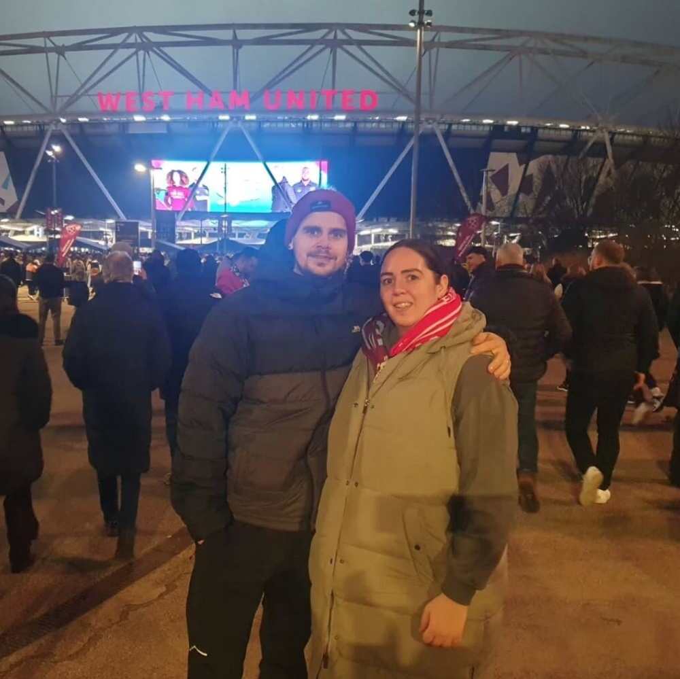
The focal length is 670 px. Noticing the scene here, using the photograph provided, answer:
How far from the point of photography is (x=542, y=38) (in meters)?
40.8

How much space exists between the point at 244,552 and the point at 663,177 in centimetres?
2524

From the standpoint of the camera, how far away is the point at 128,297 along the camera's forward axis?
4062 millimetres

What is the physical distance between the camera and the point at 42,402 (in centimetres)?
375

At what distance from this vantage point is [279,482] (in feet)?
7.15

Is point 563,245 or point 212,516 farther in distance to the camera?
point 563,245

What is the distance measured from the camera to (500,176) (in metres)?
49.3

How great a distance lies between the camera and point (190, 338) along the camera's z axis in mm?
5344

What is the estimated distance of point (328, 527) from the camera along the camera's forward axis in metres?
2.06

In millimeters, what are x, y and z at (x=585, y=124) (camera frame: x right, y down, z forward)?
(17749, -15558, 48281)

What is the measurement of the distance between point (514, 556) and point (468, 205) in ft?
145

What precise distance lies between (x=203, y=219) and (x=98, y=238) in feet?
48.3

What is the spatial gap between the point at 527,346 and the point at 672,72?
48896 millimetres

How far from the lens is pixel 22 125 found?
55.5m

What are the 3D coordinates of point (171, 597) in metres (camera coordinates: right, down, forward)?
(-0.95, 1.45, 3.74)

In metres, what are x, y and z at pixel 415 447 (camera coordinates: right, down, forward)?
(0.22, 0.31, 1.91)

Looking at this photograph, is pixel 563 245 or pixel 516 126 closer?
pixel 563 245

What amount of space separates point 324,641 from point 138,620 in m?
1.80

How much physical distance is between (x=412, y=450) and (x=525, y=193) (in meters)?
44.0

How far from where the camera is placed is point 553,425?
7.80 m

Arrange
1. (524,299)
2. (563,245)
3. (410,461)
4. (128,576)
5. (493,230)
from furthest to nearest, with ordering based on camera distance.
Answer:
(493,230) > (563,245) > (524,299) > (128,576) > (410,461)

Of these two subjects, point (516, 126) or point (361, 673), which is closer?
point (361, 673)

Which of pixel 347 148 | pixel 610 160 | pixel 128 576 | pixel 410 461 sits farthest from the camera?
pixel 347 148
